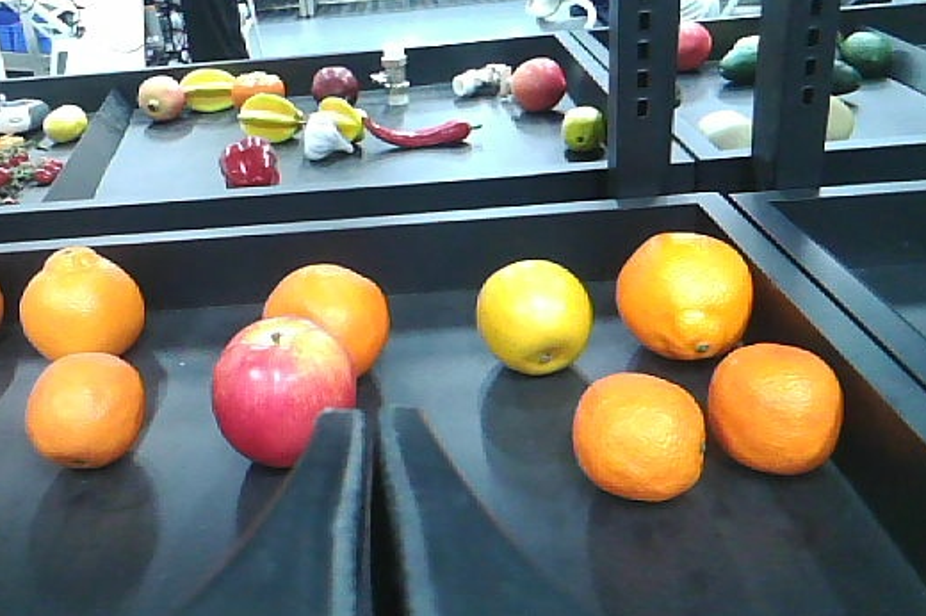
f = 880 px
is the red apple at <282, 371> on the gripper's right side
no
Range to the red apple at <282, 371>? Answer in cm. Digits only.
55.0
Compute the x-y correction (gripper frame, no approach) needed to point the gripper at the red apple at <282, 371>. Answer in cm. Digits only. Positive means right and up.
[-4.7, -19.1]
